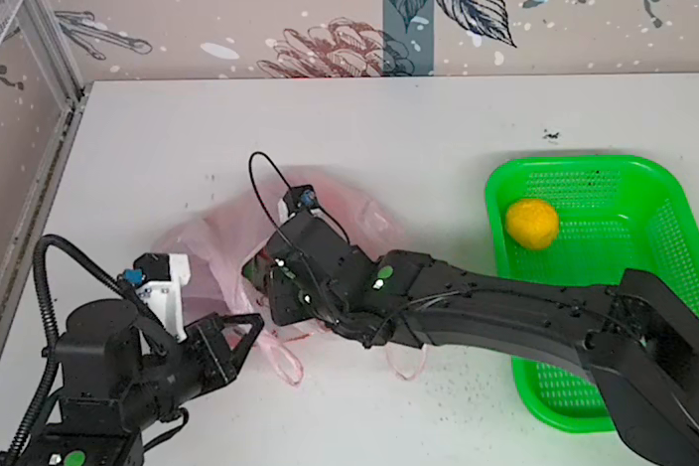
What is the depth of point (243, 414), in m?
0.878
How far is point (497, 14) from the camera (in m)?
1.213
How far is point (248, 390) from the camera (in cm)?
90.4
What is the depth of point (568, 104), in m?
1.216
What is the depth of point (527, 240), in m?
0.992
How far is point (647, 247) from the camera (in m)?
1.025
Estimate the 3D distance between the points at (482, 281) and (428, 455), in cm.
34.2
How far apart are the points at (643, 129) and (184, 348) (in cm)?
83.6
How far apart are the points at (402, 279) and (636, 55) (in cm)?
79.4
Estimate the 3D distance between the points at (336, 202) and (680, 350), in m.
0.502
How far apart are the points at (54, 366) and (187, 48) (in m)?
0.747
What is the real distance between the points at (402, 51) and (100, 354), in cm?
80.8
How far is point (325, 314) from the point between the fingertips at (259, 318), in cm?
9.0
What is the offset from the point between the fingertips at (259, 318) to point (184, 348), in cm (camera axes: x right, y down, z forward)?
-5.6, 0.6, -9.2
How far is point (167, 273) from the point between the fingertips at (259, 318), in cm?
11.7
